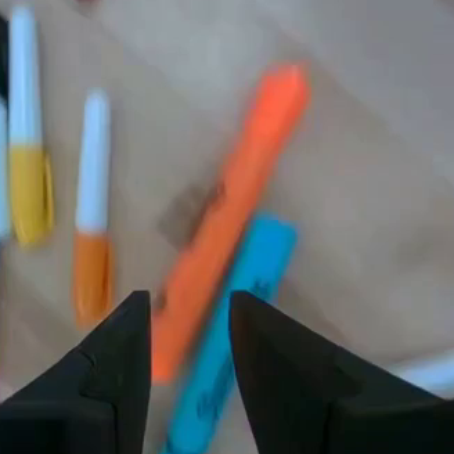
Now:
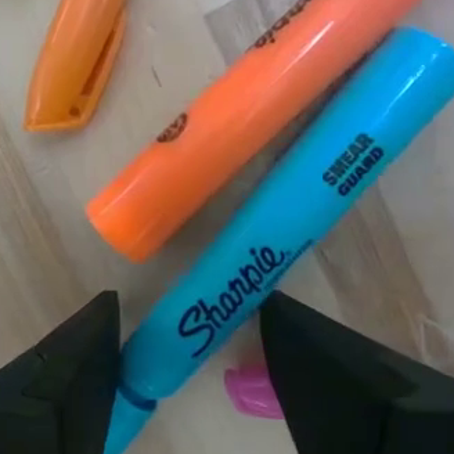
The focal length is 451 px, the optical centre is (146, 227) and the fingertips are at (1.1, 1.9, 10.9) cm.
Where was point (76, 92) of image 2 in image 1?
[100, 290]
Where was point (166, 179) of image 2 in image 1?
[166, 334]
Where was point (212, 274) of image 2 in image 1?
[204, 379]
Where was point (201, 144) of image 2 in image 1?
[178, 311]
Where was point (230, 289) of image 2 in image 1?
[217, 383]
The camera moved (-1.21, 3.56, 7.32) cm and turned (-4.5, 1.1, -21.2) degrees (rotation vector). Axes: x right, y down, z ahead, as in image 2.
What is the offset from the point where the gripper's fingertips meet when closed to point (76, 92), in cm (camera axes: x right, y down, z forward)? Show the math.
Match in image 1: (100, 290)
Lens distortion: small
Without the rotation = (100, 290) rotated by (4.5, -1.1, 21.2) degrees = (79, 233)
Disparity in y = 233 - 92 = 141 px
Pixels from centre = 233 - 227 = 6 px
Depth = (focal length * move down - pixels from centre * move ahead) / disparity = (451 * 3.56 - 6 * 7.32) / 141 = (1605.56 - 43.92) / 141 = 1561.64 / 141 = 11.1 cm
Right of the camera = (x - centre x) * depth / focal length = (76 - 146) * 11.1 / 451 = -1.7 cm
Down from the camera = (y - centre y) * depth / focal length = (92 - 227) * 11.1 / 451 = -3.3 cm
Offset = (right, down, depth) - fingertips = (-1.7, -3.3, 11.1) - (1.1, 1.9, 10.9) = (-2.8, -5.2, 0.2) cm
Would closing now pinch that exact spot? no
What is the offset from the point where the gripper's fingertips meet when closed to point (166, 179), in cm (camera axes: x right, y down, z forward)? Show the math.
Match in image 1: (166, 334)
Lens distortion: small
Without the rotation = (166, 334) rotated by (4.5, -1.1, 21.2) degrees = (124, 296)
Disparity in y = 296 - 179 = 117 px
Pixels from centre = 296 - 227 = 69 px
Depth = (focal length * move down - pixels from centre * move ahead) / disparity = (451 * 3.56 - 69 * 7.32) / 117 = (1605.56 - 505.08) / 117 = 1100.48 / 117 = 9.4 cm
Right of the camera = (x - centre x) * depth / focal length = (166 - 146) * 9.4 / 451 = 0.4 cm
Down from the camera = (y - centre y) * depth / focal length = (179 - 227) * 9.4 / 451 = -1.0 cm
Offset = (right, down, depth) - fingertips = (0.4, -1.0, 9.4) - (1.1, 1.9, 10.9) = (-0.7, -2.9, -1.5) cm
Would closing now pinch that exact spot? no
